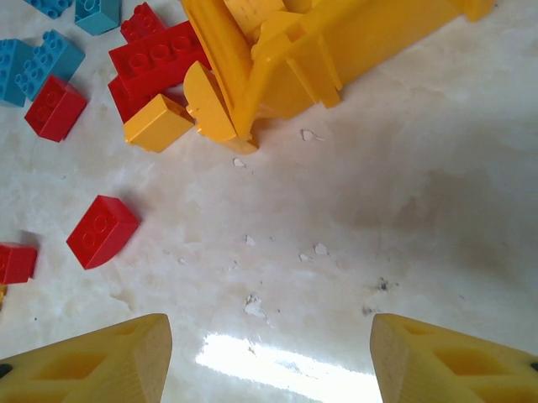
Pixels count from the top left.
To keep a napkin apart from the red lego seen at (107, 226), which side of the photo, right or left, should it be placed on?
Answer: right
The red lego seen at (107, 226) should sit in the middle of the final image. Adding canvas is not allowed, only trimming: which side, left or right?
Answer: right
